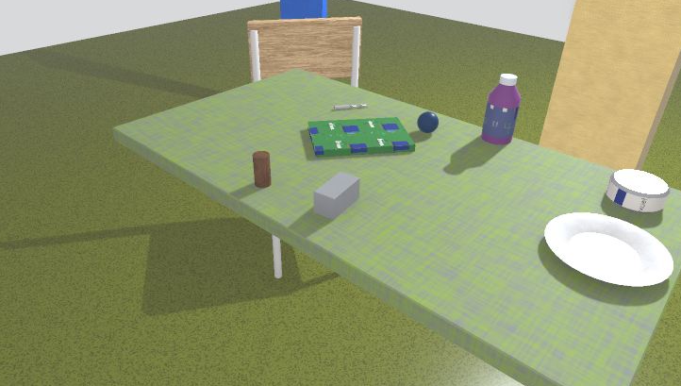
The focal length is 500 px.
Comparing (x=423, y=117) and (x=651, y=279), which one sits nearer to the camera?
(x=651, y=279)

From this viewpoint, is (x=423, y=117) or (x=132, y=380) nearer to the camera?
(x=423, y=117)

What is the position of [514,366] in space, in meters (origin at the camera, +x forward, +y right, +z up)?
(0.541, 0.187, -0.187)

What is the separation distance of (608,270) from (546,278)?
87 mm

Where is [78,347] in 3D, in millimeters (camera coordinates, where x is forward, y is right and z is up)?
(1597, -834, -493)

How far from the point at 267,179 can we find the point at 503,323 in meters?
0.423

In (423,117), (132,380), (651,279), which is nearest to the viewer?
(651,279)

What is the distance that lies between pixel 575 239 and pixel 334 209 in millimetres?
347

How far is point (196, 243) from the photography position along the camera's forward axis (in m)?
2.059

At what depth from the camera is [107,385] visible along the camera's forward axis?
1.482 metres

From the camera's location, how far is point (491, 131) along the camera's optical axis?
96.6 centimetres

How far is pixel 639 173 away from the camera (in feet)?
2.684

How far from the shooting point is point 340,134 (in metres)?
0.965

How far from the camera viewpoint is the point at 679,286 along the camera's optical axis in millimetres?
1905

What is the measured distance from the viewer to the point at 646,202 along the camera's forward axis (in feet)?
2.517

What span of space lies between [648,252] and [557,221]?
0.393 ft

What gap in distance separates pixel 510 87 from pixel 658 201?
0.314m

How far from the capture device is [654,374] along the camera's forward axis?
5.119 feet

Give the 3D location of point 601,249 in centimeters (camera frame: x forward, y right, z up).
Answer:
(69.5, 36.1, -7.8)

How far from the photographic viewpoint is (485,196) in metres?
0.813

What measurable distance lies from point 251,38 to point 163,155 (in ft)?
3.282

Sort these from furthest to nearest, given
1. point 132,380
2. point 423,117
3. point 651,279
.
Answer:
point 132,380
point 423,117
point 651,279
